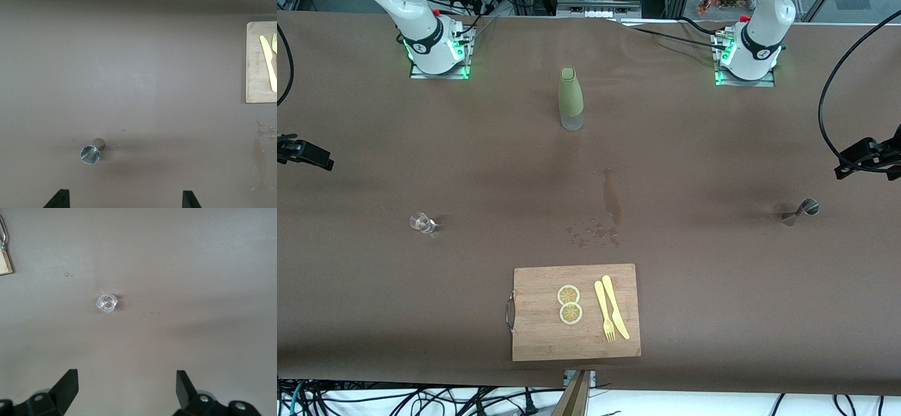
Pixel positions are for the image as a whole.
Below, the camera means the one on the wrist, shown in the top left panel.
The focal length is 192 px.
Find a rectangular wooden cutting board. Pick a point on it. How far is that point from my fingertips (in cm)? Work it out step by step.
Where the fingertips would meet: pixel (127, 193), depth ≈ 16.4 cm
Rectangular wooden cutting board: pixel (271, 96), depth ≈ 57.3 cm
Forward = object depth - fingertip depth = 57.3 - 16.4 = 40.9 cm
Right of the fingertips ≈ 41.1 cm
Down from the fingertips ≈ -13.5 cm
Straight-line distance = √(forward² + right² + down²) = √(40.9² + 41.1² + (-13.5)²) = 59.5 cm
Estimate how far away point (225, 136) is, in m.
0.601
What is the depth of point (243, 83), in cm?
58.2
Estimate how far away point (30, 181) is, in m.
0.595
